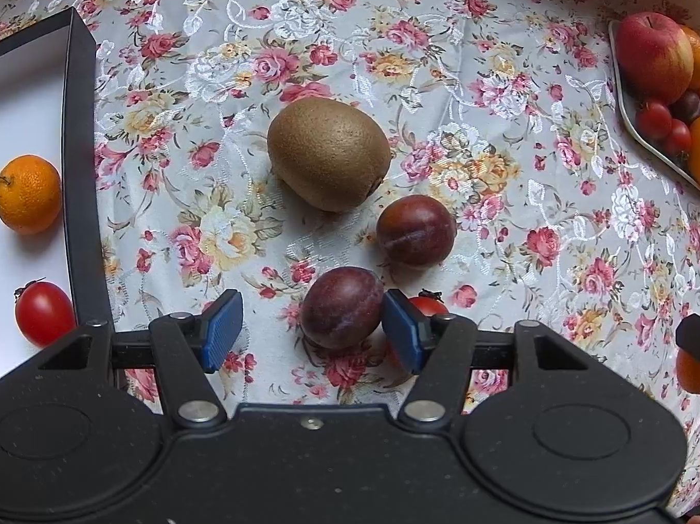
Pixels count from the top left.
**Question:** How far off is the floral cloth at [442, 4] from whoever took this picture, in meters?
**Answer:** 0.235 m

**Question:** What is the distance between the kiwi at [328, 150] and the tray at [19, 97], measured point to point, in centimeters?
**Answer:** 21.5 cm

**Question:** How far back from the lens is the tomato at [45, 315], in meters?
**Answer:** 0.142 m

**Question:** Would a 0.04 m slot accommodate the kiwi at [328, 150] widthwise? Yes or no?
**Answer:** No

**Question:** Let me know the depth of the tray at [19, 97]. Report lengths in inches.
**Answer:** 7.7 in

